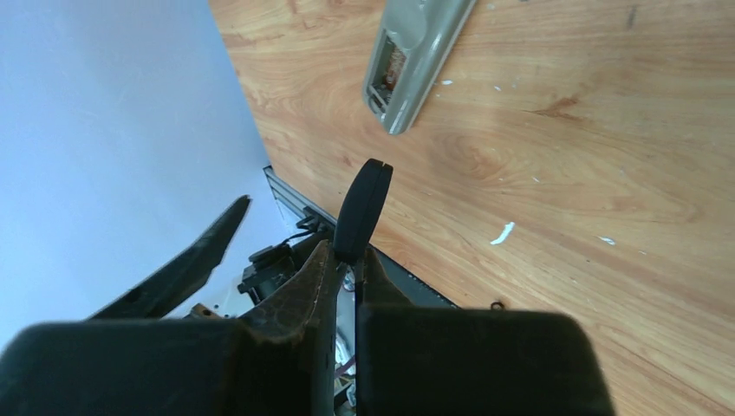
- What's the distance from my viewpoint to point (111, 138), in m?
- The camera is 0.620 meters from point (111, 138).
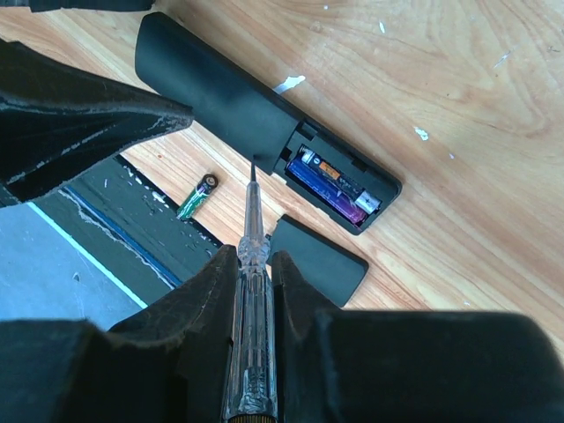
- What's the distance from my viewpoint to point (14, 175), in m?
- The camera is 0.130 meters from point (14, 175).
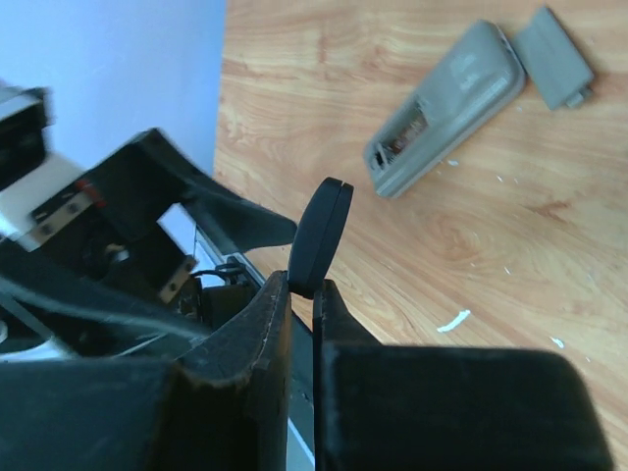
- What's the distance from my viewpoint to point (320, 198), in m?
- The camera is 0.140 meters from point (320, 198).
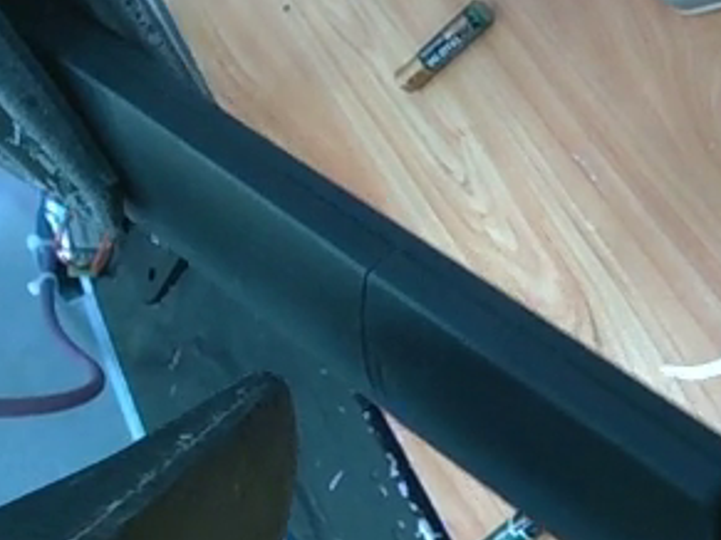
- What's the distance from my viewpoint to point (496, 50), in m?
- The camera is 0.361 meters from point (496, 50).
